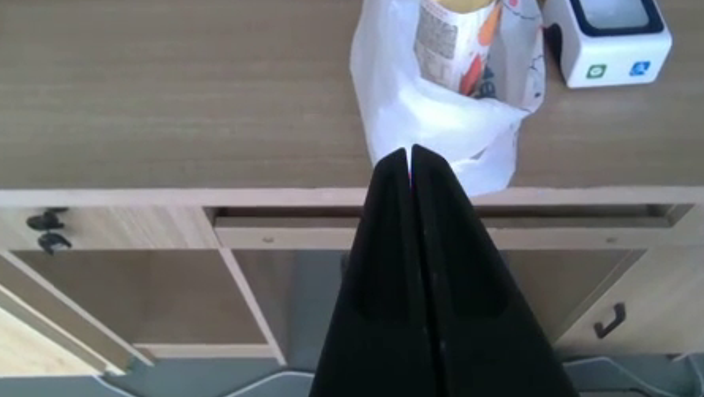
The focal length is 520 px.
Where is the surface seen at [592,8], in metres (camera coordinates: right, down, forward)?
(0.247, -0.196, 0.536)

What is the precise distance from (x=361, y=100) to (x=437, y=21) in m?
0.100

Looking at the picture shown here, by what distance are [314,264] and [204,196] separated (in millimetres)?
797

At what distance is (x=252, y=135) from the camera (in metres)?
0.520

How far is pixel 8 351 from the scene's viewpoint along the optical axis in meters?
0.952

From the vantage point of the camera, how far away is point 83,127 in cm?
52.9

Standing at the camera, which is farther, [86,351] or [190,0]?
[86,351]

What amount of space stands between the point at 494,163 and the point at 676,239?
11.74 inches

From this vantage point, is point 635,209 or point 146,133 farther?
point 635,209

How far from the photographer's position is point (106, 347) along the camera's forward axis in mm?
1023

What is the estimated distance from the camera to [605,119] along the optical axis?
535 mm

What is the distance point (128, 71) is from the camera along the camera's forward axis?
0.572m

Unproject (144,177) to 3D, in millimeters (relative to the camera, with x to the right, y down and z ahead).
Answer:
(-196, -19, 492)

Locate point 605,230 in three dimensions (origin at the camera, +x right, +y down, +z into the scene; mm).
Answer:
(283, 36, 589)

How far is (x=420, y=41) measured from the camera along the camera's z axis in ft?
1.547

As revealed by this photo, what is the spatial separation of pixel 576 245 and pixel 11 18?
727 millimetres

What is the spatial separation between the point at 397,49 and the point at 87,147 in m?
0.324

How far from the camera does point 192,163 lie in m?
0.500

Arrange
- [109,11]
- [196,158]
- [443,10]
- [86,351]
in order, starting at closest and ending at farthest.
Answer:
1. [443,10]
2. [196,158]
3. [109,11]
4. [86,351]

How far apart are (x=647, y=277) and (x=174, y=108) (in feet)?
2.081

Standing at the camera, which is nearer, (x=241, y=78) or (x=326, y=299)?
(x=241, y=78)

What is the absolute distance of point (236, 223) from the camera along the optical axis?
1.913 ft

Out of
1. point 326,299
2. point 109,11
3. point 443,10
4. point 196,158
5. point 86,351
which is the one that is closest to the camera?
point 443,10
